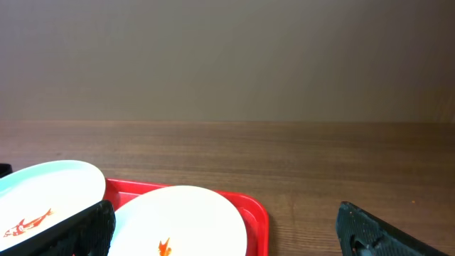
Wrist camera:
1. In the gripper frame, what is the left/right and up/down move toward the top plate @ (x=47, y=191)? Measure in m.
0.284 metres left, 0.173 metres down
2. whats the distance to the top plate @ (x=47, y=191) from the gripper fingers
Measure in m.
0.396 metres
